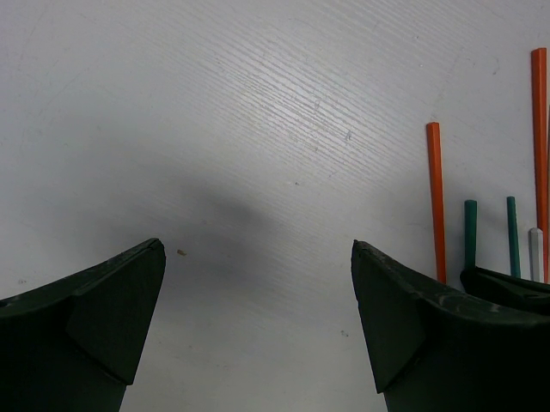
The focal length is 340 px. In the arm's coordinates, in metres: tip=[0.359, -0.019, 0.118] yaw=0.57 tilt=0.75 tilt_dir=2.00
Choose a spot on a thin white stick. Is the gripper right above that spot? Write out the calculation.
Thin white stick: pixel (535, 233)
Going straight down, the gripper lands at: (245, 211)
Error right in the image: about 0.238 m
Error up in the image: about -0.022 m
Image right, in the arm's axes = (cos(yaw), sin(yaw)) = (cos(0.57), sin(0.57)) = (0.842, 0.540)
Image up, in the arm's axes = (-sin(yaw), cos(yaw)) = (-0.540, 0.842)
Move = error right * image right + error up * image up = 0.238 * (0.842, 0.540) + (-0.022) * (-0.540, 0.842) = (0.212, 0.110) m
New position = tip + move = (0.359, -0.019) + (0.212, 0.110) = (0.571, 0.091) m
Length of the move = sqrt(0.212^2 + 0.110^2) = 0.239 m
Lined up (within 0.02 m)? 0.239 >= 0.02, so no
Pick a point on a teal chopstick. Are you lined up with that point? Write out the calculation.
Teal chopstick: pixel (470, 205)
Going straight down, the gripper lands at: (245, 211)
Error right in the image: about 0.178 m
Error up in the image: about 0.002 m
Image right, in the arm's axes = (cos(yaw), sin(yaw)) = (cos(0.57), sin(0.57)) = (0.842, 0.540)
Image up, in the arm's axes = (-sin(yaw), cos(yaw)) = (-0.540, 0.842)
Move = error right * image right + error up * image up = 0.178 * (0.842, 0.540) + 0.002 * (-0.540, 0.842) = (0.149, 0.098) m
New position = tip + move = (0.359, -0.019) + (0.149, 0.098) = (0.508, 0.079) m
Length of the move = sqrt(0.149^2 + 0.098^2) = 0.178 m
Lined up (within 0.02 m)? 0.178 >= 0.02, so no
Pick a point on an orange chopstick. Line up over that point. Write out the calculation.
Orange chopstick: pixel (434, 139)
Going straight down, the gripper lands at: (245, 211)
Error right in the image: about 0.142 m
Error up in the image: about 0.054 m
Image right, in the arm's axes = (cos(yaw), sin(yaw)) = (cos(0.57), sin(0.57)) = (0.842, 0.540)
Image up, in the arm's axes = (-sin(yaw), cos(yaw)) = (-0.540, 0.842)
Move = error right * image right + error up * image up = 0.142 * (0.842, 0.540) + 0.054 * (-0.540, 0.842) = (0.090, 0.122) m
New position = tip + move = (0.359, -0.019) + (0.090, 0.122) = (0.449, 0.103) m
Length of the move = sqrt(0.090^2 + 0.122^2) = 0.152 m
Lined up already (within 0.02 m)? 0.152 >= 0.02, so no
